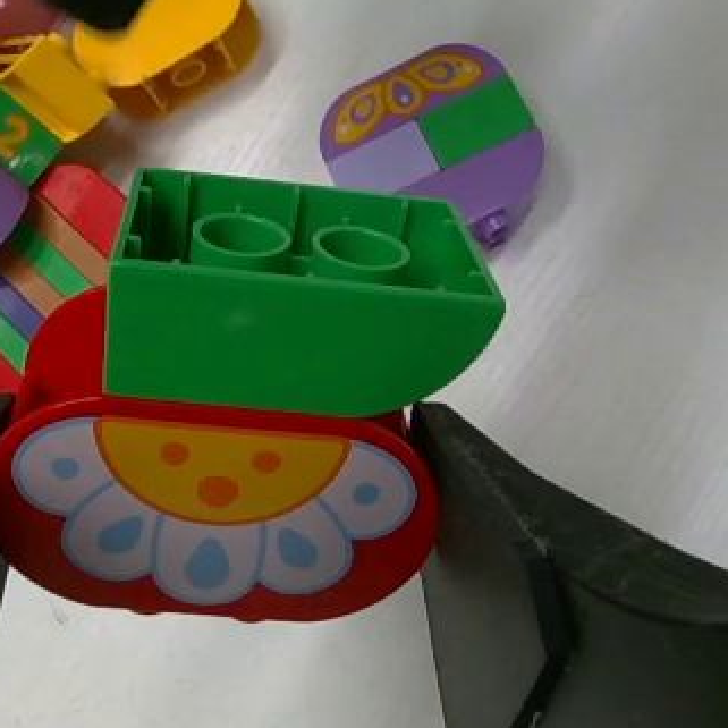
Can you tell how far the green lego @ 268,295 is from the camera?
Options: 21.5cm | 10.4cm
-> 10.4cm
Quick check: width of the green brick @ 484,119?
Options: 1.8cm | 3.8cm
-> 1.8cm
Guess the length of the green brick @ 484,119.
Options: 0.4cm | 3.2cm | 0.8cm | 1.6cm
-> 3.2cm
